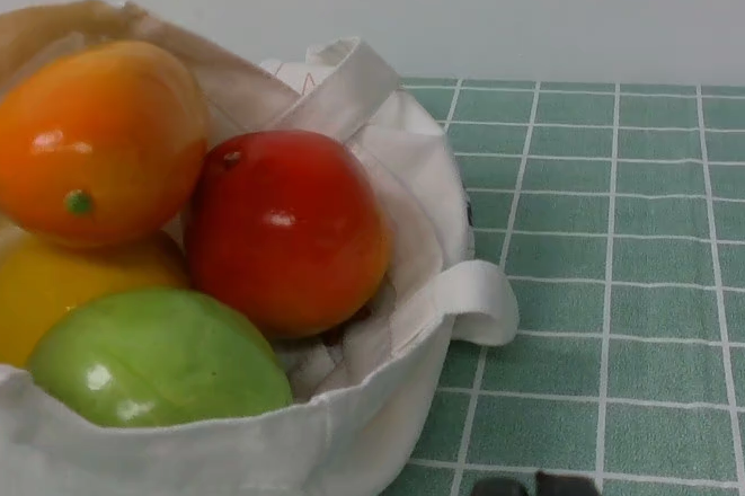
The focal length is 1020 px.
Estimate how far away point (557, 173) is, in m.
0.54
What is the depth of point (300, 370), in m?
0.39
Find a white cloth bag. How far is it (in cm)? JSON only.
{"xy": [207, 478], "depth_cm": 26.0}
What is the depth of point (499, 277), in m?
0.37
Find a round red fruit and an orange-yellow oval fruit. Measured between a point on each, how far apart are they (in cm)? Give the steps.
Round red fruit: pixel (287, 230), depth ≈ 35.1 cm
Orange-yellow oval fruit: pixel (94, 142), depth ≈ 29.4 cm
Gap in the image plane ≈ 4.9 cm
Depth gap = 35.1 − 29.4 = 5.7 cm
Straight-line distance = √(gap in the image plane² + depth gap²) = √(4.9² + 5.7²) = 7.5 cm
